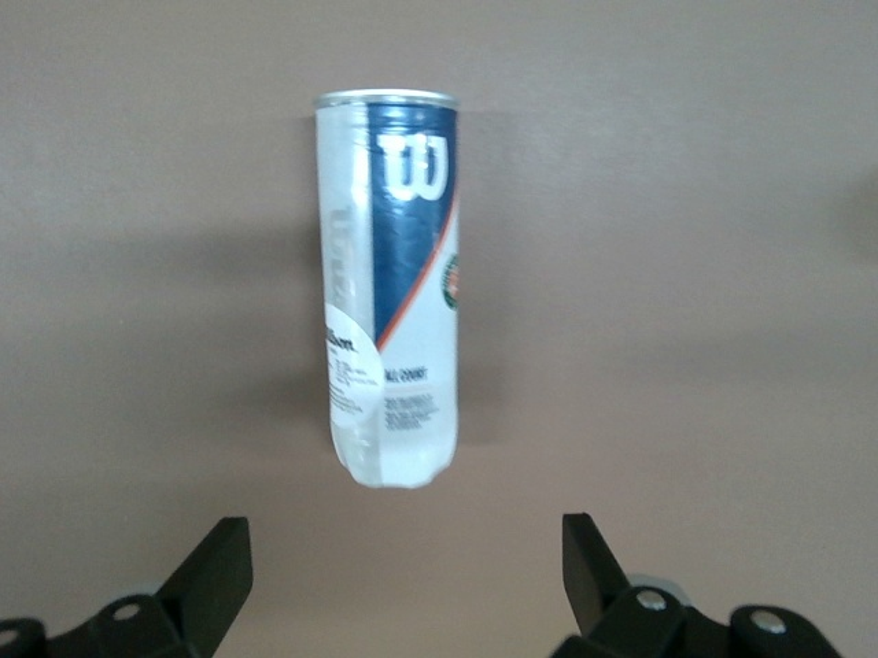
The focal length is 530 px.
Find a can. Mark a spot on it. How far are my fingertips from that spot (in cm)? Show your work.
Where the fingertips would meet: pixel (407, 524), depth ≈ 16.4 cm
Can: pixel (386, 140), depth ≈ 23.8 cm
Forward = object depth - fingertip depth = 23.8 - 16.4 = 7.4 cm
Right of the fingertips ≈ -1.5 cm
Down from the fingertips ≈ -14.6 cm
Total distance = √(forward² + right² + down²) = √(7.4² + (-1.5)² + (-14.6)²) = 16.4 cm
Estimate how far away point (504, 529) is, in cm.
37.3
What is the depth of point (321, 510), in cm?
36.7
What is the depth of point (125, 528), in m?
0.37
